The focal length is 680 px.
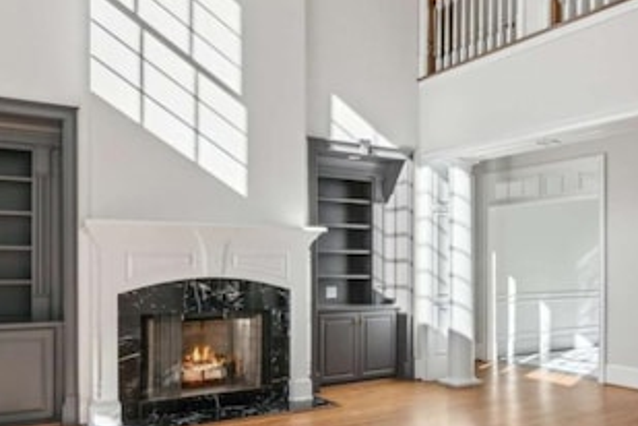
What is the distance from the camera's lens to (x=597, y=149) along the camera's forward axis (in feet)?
24.1

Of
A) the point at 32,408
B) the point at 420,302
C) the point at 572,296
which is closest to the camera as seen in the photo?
the point at 32,408

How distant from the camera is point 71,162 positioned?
20.9 feet

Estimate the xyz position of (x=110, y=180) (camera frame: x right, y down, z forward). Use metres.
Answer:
(-1.72, -0.25, 6.31)

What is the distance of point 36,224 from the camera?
20.9ft

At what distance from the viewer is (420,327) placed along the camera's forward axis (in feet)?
25.8

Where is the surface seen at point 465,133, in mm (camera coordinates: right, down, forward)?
(1565, -837, 7132)

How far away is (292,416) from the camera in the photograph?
6.22 meters

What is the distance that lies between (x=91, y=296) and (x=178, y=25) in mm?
2525

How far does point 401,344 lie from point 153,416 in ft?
9.66

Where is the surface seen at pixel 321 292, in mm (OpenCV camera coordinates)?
(55, 924, 7920)

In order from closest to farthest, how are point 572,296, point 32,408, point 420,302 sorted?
point 32,408 → point 420,302 → point 572,296

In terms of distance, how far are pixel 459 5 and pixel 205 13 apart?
8.96ft

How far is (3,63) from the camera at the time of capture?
20.4 feet

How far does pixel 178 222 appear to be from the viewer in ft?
21.0

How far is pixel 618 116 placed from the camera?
520cm

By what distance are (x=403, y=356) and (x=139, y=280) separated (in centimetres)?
320

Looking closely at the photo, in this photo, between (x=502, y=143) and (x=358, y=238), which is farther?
(x=358, y=238)

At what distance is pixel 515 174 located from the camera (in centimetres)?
862

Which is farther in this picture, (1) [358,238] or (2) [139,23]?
(1) [358,238]

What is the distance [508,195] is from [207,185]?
13.2 feet

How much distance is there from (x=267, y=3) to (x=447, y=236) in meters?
3.11
